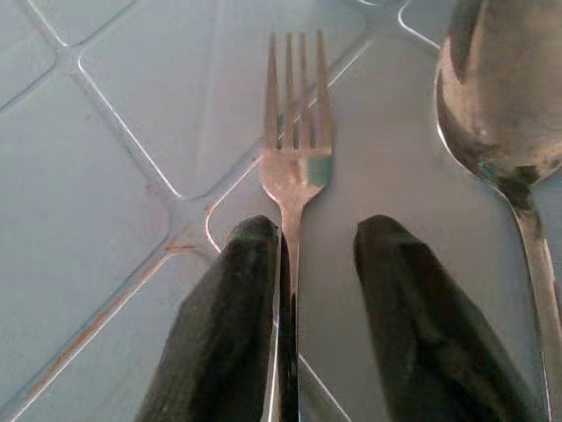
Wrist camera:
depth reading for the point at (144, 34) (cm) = 15
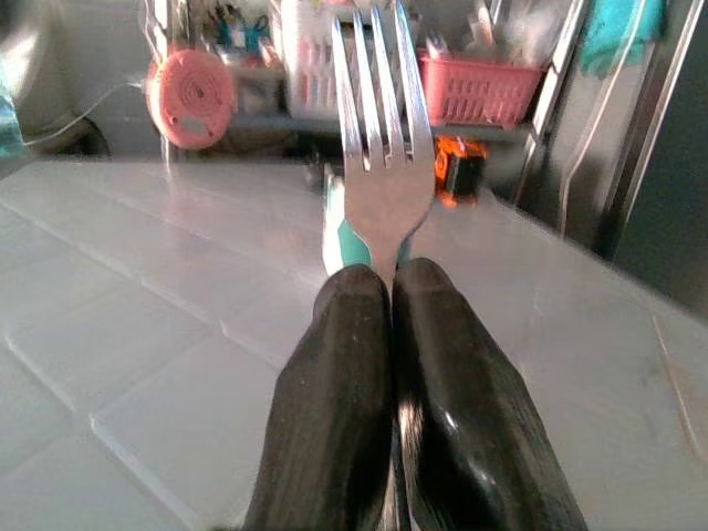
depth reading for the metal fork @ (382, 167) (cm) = 12
